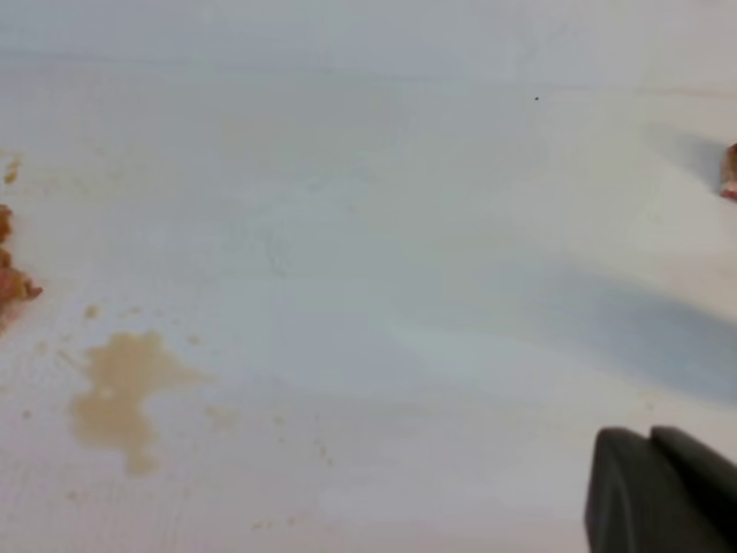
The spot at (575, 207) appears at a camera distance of 429 millimetres.
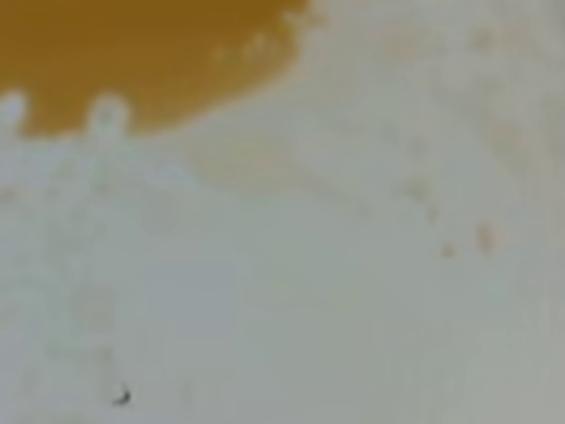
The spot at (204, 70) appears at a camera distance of 313 millimetres.
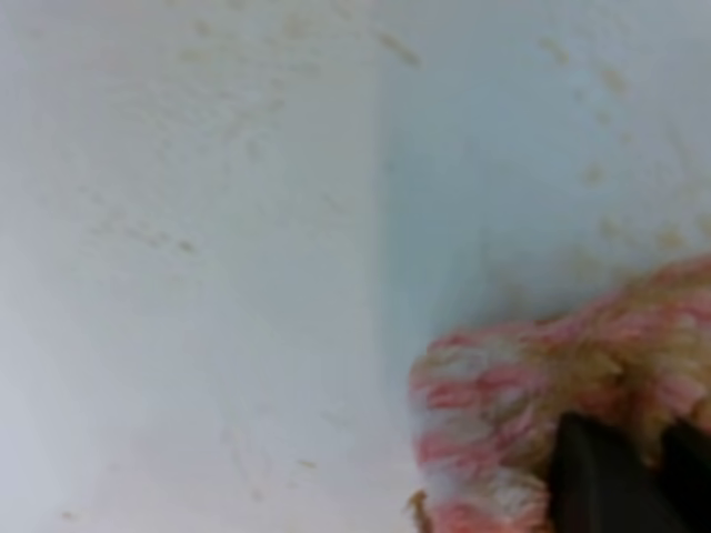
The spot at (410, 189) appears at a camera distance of 147 millimetres.
